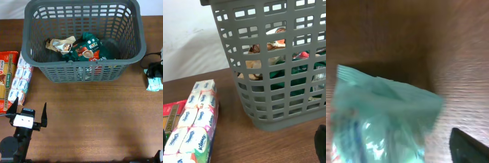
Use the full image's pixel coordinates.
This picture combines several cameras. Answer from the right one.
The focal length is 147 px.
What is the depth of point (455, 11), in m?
0.093
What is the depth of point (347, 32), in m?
0.107
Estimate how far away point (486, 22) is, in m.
0.092
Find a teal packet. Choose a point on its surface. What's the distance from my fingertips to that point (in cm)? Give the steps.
Where the fingertips would meet: pixel (386, 134), depth: about 9.5 cm
Teal packet: pixel (384, 108), depth: about 10.4 cm
Forward = object depth - fingertip depth = 10.4 - 9.5 = 0.9 cm
Right of the fingertips: about -0.2 cm
Down from the fingertips: about -1.5 cm
Total distance = sqrt(forward^2 + right^2 + down^2) = sqrt(0.9^2 + (-0.2)^2 + (-1.5)^2) = 1.8 cm
